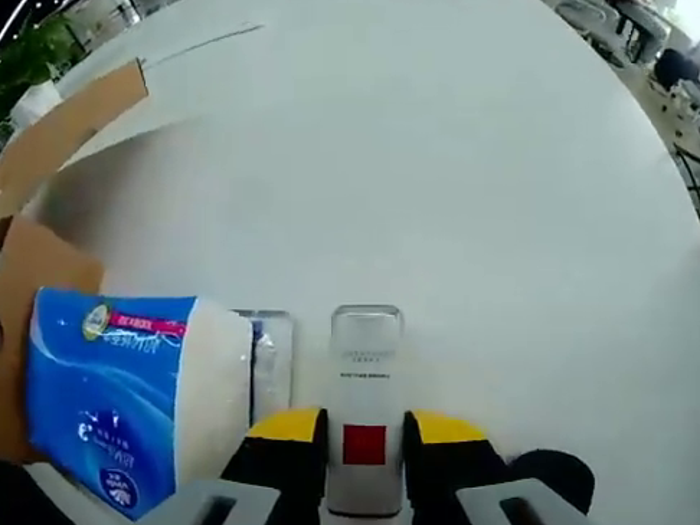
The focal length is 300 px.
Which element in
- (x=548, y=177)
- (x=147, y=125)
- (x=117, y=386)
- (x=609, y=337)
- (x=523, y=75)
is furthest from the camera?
(x=147, y=125)

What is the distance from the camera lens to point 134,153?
227 millimetres

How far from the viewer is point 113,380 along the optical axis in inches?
3.01

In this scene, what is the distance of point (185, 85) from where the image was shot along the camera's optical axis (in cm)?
26.3

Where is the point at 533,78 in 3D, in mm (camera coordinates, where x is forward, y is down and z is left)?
(207, -175, -169)

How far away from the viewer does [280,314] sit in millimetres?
147

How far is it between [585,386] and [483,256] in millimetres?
92

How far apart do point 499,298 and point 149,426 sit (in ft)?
0.519

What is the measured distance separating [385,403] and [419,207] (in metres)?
0.108

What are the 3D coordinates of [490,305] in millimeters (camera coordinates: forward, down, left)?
(137, 21, -69)

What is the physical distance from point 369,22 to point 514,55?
6.45 inches

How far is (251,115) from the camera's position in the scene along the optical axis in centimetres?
21.4

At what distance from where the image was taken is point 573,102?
0.192 m

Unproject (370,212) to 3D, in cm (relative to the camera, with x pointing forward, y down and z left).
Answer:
(16.5, -2.8, -1.1)

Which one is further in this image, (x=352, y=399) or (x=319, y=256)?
(x=319, y=256)

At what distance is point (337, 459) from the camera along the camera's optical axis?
3.53 inches

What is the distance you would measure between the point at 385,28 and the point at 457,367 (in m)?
0.332

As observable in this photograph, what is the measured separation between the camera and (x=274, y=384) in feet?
0.438

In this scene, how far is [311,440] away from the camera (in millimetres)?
78

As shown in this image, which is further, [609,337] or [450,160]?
[450,160]

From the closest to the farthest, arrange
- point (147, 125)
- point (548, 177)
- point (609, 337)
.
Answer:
point (609, 337) → point (548, 177) → point (147, 125)

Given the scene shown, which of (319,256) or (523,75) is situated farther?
(523,75)

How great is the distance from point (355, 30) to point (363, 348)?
0.324 meters
